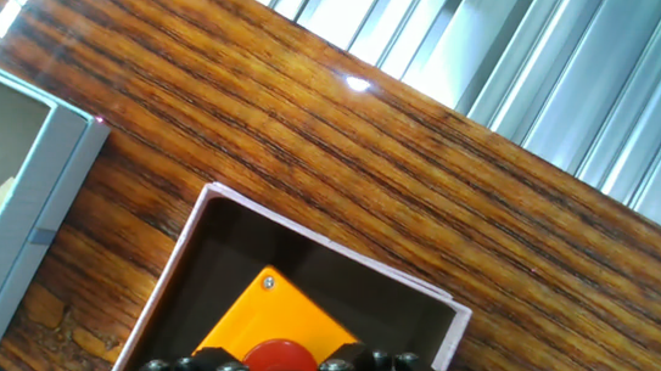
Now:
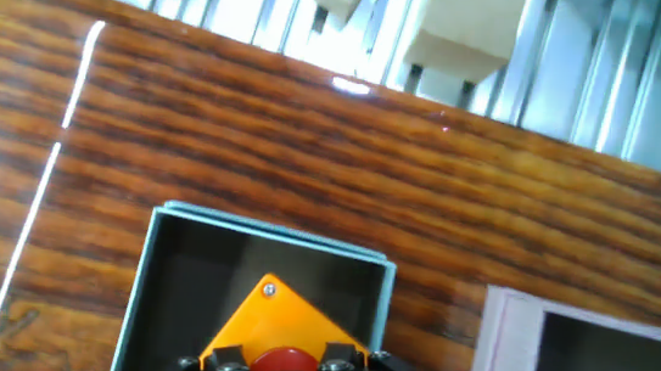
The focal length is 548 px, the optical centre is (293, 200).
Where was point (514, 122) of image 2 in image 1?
[291, 18]
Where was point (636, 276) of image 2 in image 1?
[381, 210]
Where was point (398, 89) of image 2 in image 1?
out of view
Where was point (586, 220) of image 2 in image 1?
[341, 139]
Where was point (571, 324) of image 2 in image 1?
[293, 243]
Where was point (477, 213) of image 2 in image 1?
[226, 106]
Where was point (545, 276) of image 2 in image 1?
[282, 189]
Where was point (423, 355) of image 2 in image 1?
[127, 245]
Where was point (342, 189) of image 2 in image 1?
[85, 48]
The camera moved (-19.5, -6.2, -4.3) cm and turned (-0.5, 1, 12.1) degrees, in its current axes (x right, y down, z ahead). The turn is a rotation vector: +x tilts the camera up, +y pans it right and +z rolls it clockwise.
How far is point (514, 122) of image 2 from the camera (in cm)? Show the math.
Same point in image 1: (291, 18)
Lens distortion: small
With the camera's turn undone = (291, 18) rotated by (0.5, -1, -12.1) degrees = (243, 18)
Shift in x = 243 - 514 = -271 px
Pixels from centre = 243 - 293 = -50 px
Depth = (focal length * move right - pixels from centre * move ahead) / shift = (548 * (-19.5) - (-50) * (-4.3)) / (-271) = (-10686 - 215) / (-271) = -10901 / (-271) = 40.2 cm
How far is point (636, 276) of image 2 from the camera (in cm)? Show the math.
Same point in image 1: (381, 210)
Lens distortion: small
With the camera's turn undone = (381, 210) rotated by (0.5, -1, -12.1) degrees = (371, 188)
Shift in x = 371 - 636 = -265 px
Pixels from centre = 371 - 293 = 78 px
Depth = (focal length * move right - pixels from centre * move ahead) / shift = (548 * (-19.5) - 78 * (-4.3)) / (-265) = (-10686 - (-335.4)) / (-265) = -10350.6 / (-265) = 39.1 cm
